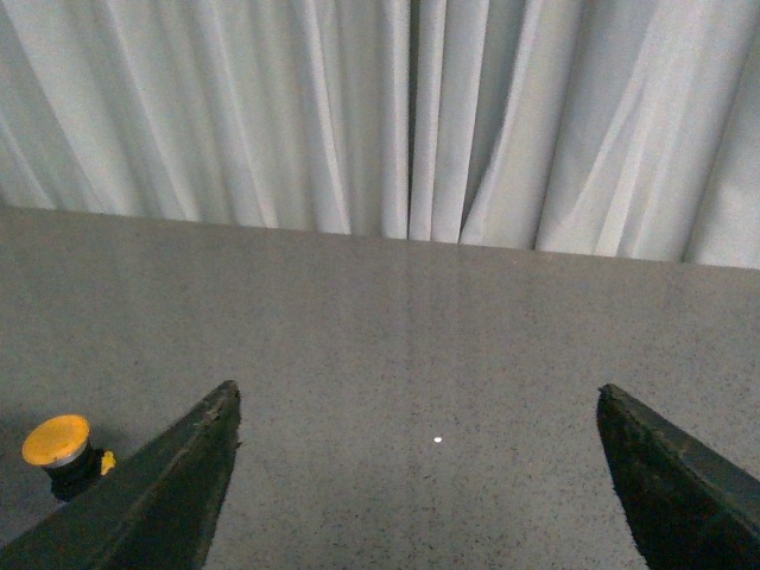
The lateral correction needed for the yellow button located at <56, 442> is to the left.
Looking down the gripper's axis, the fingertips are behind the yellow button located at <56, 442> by 13.1cm.
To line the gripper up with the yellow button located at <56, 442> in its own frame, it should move 21.3cm left and 16.1cm down.
